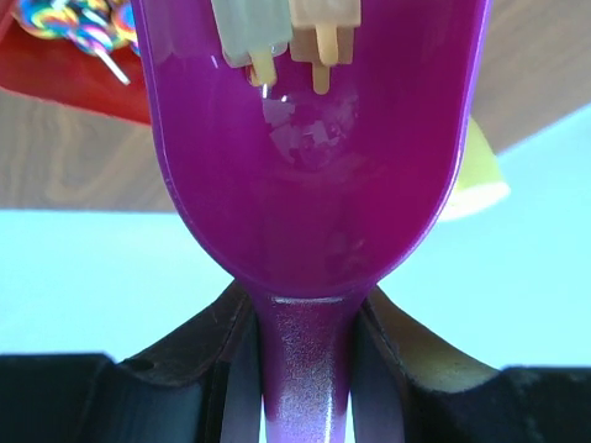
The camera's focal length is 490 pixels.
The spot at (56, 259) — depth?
53.8 cm
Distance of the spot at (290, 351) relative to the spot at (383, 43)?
6.7 cm
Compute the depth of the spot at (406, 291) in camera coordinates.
79.6 cm
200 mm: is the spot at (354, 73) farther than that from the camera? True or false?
false
